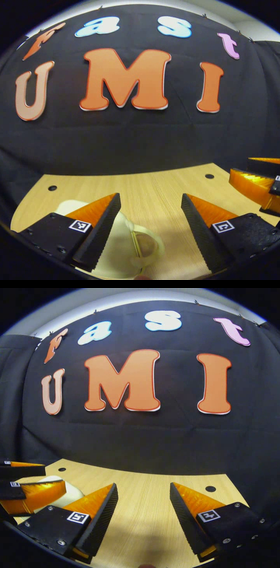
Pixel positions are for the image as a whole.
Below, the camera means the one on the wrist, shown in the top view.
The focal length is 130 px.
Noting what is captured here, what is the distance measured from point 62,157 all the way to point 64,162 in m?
0.041

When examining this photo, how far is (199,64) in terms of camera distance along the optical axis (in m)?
0.468

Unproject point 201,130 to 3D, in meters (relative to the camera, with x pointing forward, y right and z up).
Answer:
(0.630, 0.339, 0.064)

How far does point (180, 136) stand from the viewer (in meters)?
0.630

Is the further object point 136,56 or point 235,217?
point 136,56

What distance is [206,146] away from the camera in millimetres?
684

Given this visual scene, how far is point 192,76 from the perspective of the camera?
0.496 meters

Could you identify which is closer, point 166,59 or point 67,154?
point 166,59

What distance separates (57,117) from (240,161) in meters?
1.333

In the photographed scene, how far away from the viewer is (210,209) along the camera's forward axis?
86mm

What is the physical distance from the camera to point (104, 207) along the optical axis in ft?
0.342

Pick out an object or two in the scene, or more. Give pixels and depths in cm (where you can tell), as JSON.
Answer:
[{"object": "wooden table", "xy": [152, 194], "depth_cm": 49.5}, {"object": "suitcase", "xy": [125, 244]}]

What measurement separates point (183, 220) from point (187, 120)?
1.707 feet

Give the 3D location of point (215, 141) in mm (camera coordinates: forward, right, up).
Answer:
(674, 473, -8)

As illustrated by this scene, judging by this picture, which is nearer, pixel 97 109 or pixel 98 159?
pixel 97 109

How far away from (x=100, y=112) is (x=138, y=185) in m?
0.434

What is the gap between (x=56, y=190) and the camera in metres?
0.484

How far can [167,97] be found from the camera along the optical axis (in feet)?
1.767
